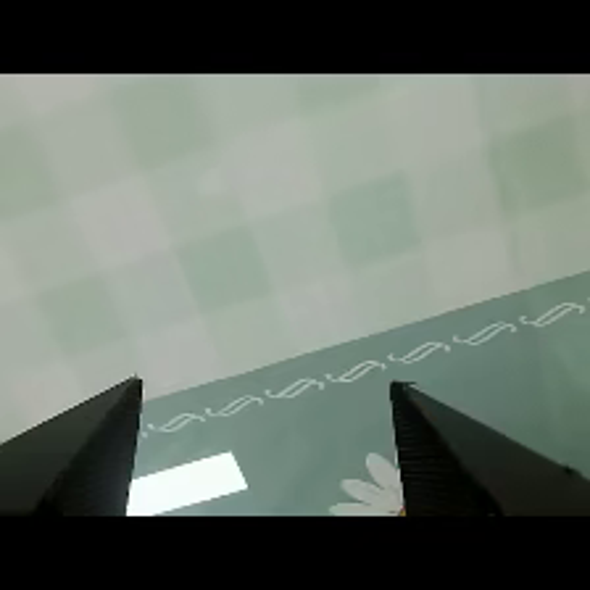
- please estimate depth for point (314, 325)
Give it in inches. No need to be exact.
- About 13 inches from the camera.
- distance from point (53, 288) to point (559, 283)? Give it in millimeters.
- Estimated: 259 millimeters.
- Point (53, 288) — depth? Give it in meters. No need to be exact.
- 0.33 meters.
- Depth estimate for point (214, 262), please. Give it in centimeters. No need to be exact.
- It's 32 centimeters away.
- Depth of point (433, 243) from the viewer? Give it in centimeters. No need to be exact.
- Depth: 31 centimeters.
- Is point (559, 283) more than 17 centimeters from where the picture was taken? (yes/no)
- Yes.
